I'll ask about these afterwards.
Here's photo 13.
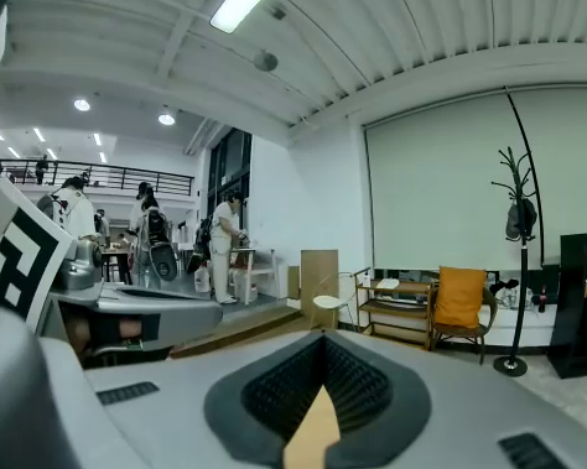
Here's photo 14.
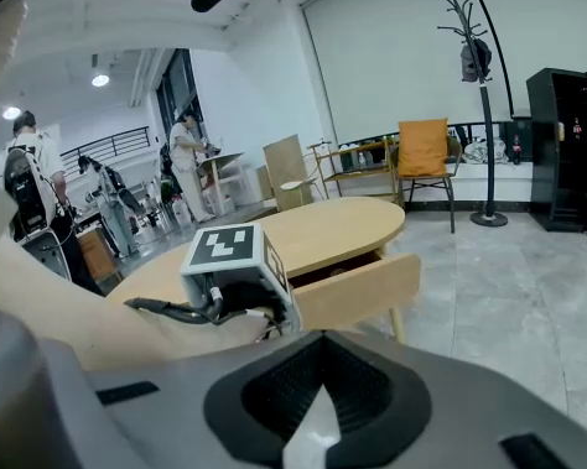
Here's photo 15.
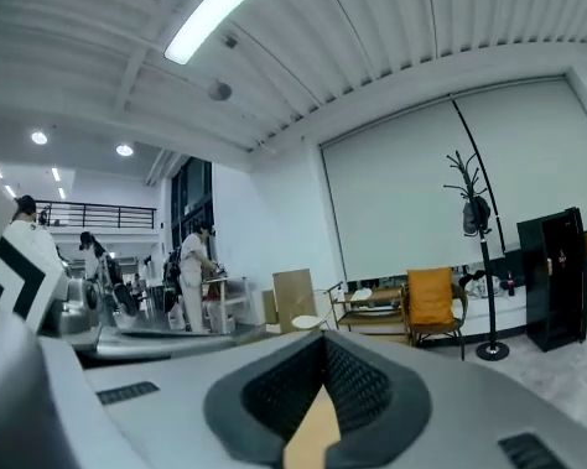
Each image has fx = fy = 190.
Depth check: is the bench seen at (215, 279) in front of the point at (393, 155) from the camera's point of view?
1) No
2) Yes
1) No
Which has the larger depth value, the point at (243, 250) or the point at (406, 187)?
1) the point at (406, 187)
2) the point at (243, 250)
2) the point at (243, 250)
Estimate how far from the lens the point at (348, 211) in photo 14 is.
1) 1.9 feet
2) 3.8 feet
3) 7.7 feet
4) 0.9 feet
1) 1.9 feet
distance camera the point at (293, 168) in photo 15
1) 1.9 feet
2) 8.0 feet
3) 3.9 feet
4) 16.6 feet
2) 8.0 feet
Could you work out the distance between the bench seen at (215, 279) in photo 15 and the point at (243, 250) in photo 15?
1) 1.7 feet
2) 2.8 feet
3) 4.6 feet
2) 2.8 feet
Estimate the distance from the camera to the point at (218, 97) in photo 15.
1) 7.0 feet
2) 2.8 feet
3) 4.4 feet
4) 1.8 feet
3) 4.4 feet
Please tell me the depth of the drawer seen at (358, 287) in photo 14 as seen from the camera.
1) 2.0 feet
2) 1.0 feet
2) 1.0 feet
